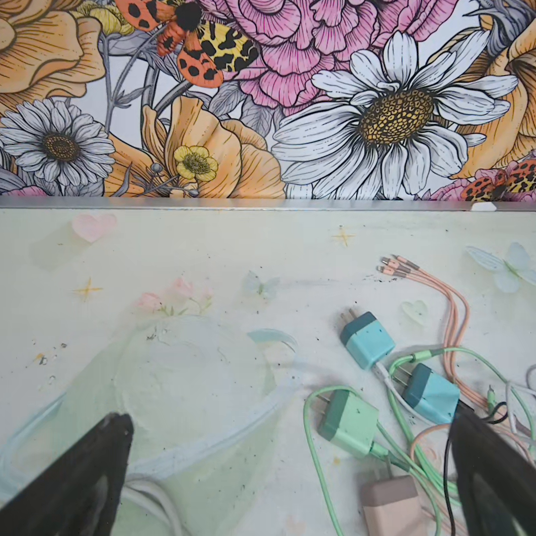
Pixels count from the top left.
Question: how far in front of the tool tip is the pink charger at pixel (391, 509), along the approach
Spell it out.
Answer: Nine centimetres.

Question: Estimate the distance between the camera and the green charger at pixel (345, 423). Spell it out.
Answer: Thirty-one centimetres.

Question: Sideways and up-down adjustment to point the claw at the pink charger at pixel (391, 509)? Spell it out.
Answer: Eight centimetres to the right / twenty-one centimetres down.

